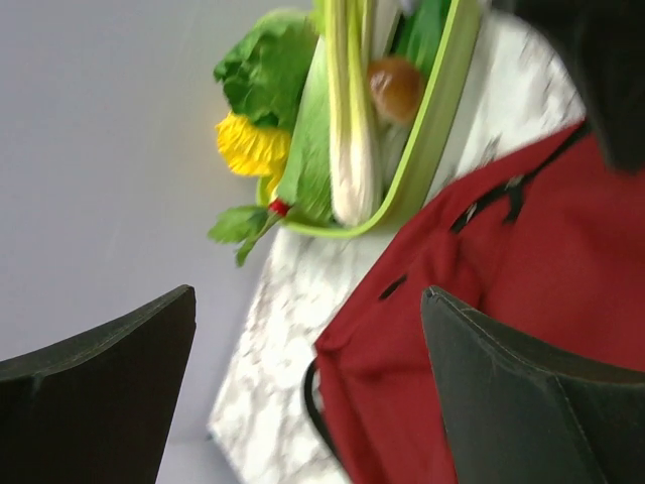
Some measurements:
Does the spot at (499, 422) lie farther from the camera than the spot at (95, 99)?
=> No
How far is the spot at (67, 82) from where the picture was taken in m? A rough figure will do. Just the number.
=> 0.45
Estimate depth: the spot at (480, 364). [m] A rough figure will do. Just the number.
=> 0.09
